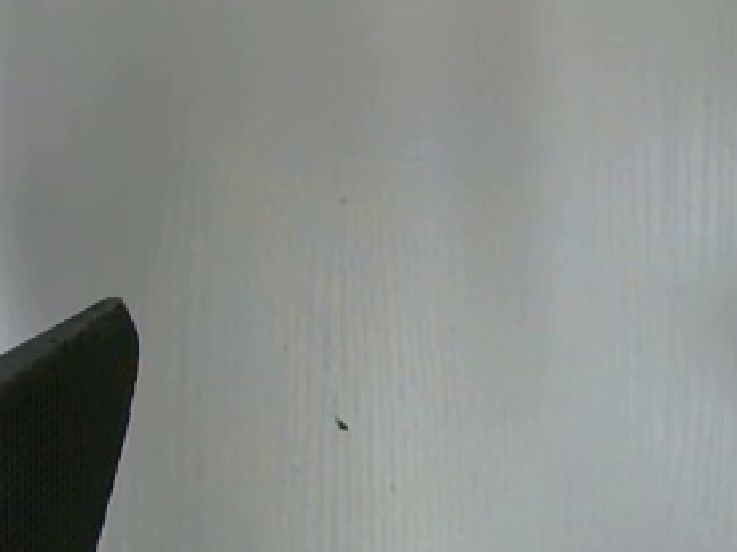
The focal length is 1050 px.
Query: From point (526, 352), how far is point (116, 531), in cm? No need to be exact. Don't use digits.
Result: Thirteen centimetres.
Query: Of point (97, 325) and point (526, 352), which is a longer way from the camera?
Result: Point (526, 352).
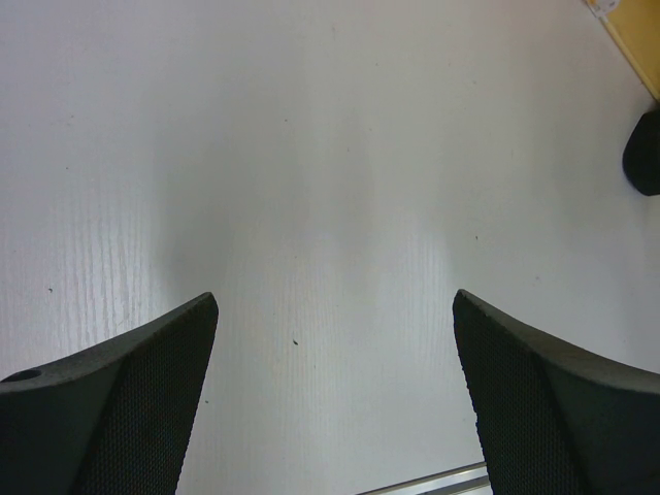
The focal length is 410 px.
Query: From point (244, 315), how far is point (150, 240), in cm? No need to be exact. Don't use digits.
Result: Eight centimetres.
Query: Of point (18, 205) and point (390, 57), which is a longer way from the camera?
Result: Point (390, 57).
